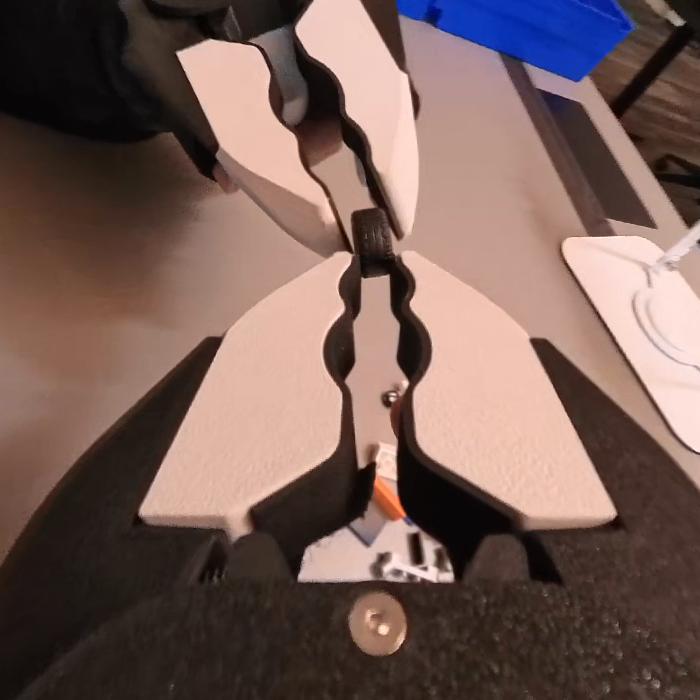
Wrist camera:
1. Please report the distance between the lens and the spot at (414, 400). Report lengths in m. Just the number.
0.082
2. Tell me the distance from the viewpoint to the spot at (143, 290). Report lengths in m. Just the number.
0.292
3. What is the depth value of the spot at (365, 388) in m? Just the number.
0.311
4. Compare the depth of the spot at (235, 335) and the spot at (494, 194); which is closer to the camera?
spot at (235, 335)
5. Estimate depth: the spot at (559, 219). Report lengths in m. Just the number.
0.483
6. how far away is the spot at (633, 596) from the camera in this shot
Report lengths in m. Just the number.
0.058
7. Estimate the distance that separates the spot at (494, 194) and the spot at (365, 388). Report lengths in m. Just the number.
0.279
